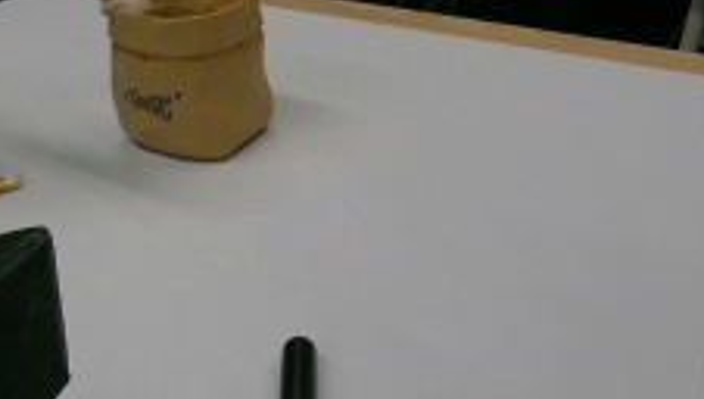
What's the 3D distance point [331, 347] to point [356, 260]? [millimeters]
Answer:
51 millimetres
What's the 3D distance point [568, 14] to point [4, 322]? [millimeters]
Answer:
1812 millimetres
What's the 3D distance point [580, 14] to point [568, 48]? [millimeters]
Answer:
1321 millimetres
